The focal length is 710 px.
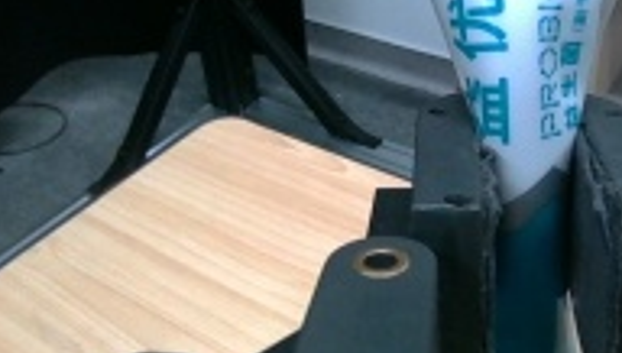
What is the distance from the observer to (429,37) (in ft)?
5.369

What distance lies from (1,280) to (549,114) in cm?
46.1

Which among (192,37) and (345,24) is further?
(345,24)

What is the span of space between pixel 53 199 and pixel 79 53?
12.61 inches

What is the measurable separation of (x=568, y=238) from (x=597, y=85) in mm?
1540

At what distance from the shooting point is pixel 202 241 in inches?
19.33

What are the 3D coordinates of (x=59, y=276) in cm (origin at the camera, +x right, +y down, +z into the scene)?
(-15.0, 6.0, 48.4)

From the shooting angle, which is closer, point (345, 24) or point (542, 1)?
point (542, 1)

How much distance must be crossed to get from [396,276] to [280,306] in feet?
1.232

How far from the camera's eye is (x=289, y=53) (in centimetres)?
152.8

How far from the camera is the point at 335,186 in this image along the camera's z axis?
20.28 inches

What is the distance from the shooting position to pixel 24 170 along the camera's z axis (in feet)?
5.292

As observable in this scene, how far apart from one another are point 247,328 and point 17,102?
5.032 feet

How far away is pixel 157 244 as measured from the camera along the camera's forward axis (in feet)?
1.618

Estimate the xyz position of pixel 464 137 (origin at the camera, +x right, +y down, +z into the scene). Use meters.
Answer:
(0.020, -0.005, 0.089)

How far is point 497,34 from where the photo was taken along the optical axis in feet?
0.266

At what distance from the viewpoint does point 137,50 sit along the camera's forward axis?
1.725 m

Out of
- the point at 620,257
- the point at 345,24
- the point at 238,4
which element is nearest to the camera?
the point at 620,257

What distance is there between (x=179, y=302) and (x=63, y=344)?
64 millimetres

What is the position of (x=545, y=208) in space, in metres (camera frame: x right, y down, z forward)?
(0.031, 0.004, 0.089)

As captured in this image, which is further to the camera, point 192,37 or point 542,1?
point 192,37

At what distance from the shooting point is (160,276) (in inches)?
18.54

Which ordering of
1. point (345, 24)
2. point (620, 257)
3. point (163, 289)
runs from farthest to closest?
point (345, 24) → point (163, 289) → point (620, 257)
